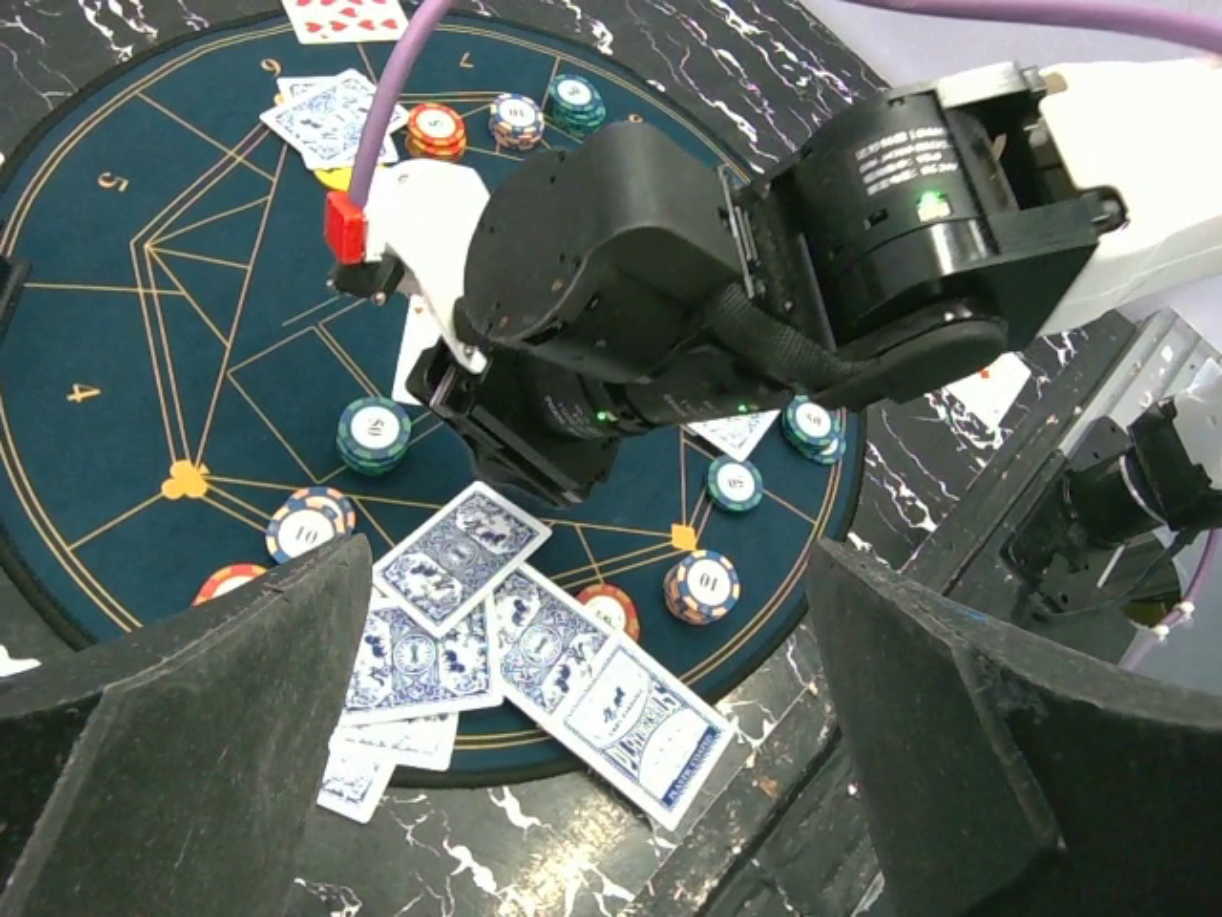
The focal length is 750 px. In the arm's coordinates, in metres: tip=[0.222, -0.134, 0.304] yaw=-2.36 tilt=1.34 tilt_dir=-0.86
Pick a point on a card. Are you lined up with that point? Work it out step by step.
Card: pixel (461, 554)
Spot straight below the gripper: (439, 727)
Error right in the picture ≈ 0.003 m
Error up in the picture ≈ 0.091 m
Picture right, in the arm's axes = (cos(yaw), sin(yaw)) = (cos(-2.36), sin(-2.36)) = (-0.710, -0.704)
Picture up, in the arm's axes = (-sin(yaw), cos(yaw)) = (0.704, -0.710)
Move = error right * picture right + error up * picture up = 0.003 * (-0.710, -0.704) + 0.091 * (0.704, -0.710) = (0.062, -0.067) m
Goal = tip + move = (0.222, -0.134) + (0.062, -0.067) = (0.284, -0.201) m
Length of the move = sqrt(0.062^2 + (-0.067)^2) = 0.091 m
Lined up (within 0.02 m)? 0.091 >= 0.02, so no
